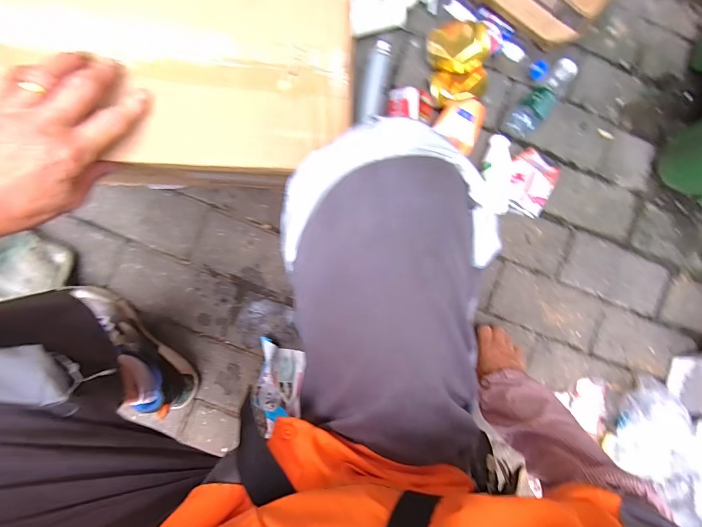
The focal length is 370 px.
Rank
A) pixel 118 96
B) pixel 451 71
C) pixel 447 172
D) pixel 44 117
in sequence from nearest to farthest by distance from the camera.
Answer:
pixel 447 172
pixel 44 117
pixel 118 96
pixel 451 71

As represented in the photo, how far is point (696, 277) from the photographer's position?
30.11 inches

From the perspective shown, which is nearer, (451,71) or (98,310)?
(98,310)

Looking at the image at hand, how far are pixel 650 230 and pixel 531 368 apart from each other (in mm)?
376

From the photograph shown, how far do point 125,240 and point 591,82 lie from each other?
955 mm

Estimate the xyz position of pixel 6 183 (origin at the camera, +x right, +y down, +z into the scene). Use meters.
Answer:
(-0.252, -0.058, 0.274)

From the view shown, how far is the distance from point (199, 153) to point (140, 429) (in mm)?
303

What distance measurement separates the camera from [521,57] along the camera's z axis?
71.5cm

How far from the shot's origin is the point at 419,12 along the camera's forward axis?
72.7 cm

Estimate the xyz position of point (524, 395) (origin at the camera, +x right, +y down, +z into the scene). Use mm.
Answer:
(261, 198, 552)

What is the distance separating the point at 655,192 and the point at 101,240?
3.592 feet

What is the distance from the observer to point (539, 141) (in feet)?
2.494

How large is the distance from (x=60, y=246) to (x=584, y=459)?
847mm

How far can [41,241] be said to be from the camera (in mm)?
641

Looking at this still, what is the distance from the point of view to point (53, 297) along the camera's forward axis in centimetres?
44.7

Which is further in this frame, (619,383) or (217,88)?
(619,383)

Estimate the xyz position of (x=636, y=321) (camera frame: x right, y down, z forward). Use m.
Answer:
(0.591, 0.121, 0.761)

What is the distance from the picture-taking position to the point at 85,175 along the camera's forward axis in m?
0.312

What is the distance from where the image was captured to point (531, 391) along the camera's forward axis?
21.87 inches

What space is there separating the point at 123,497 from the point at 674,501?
0.914 meters

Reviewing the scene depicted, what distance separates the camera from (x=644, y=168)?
30.08 inches

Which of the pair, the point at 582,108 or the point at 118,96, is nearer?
the point at 118,96

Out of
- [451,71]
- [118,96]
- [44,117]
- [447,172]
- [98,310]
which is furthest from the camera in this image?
[451,71]
